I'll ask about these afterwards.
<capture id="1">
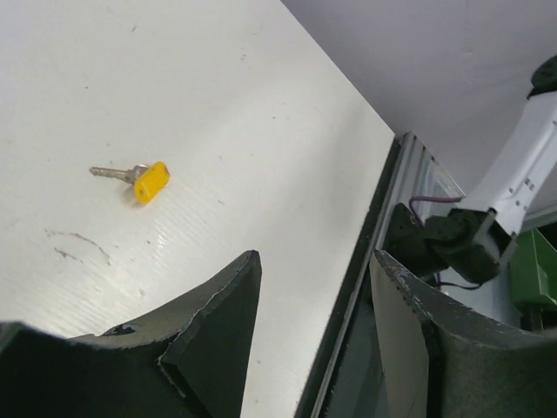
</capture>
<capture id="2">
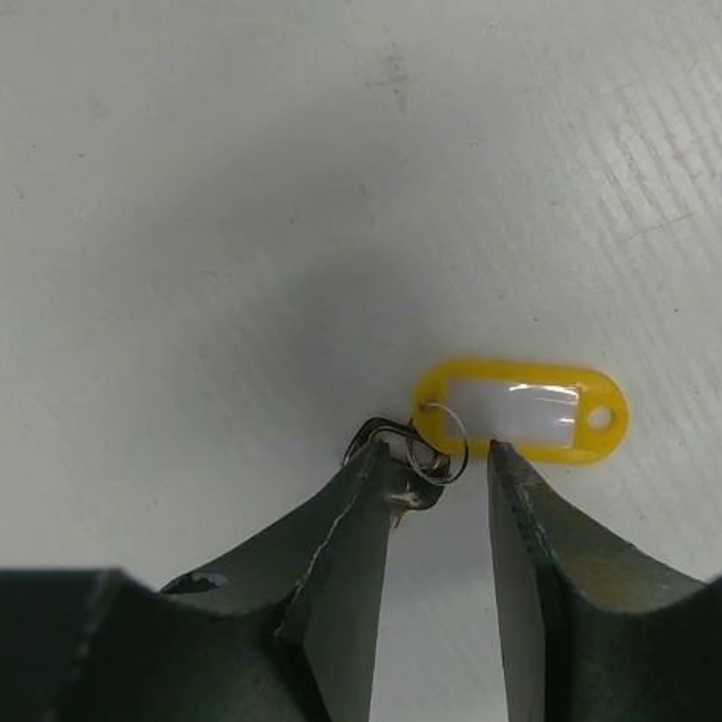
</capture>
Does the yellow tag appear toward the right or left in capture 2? right
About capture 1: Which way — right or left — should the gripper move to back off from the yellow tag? right
